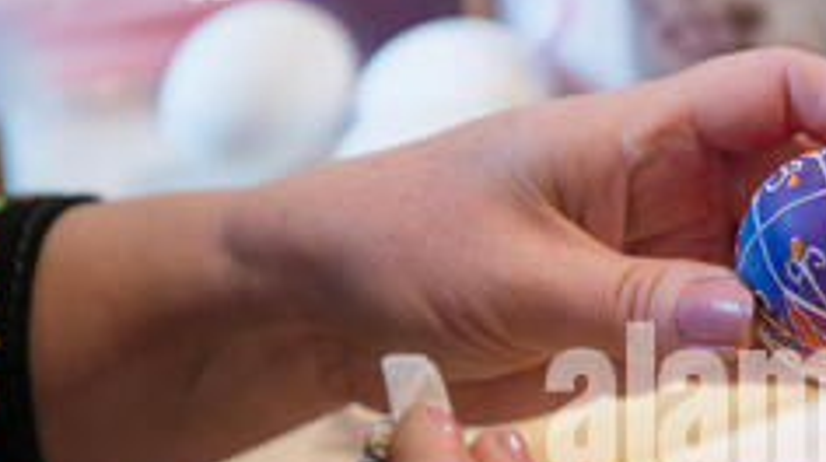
From the lens, the white egg at column 439, row 82 is about 592 millimetres away.
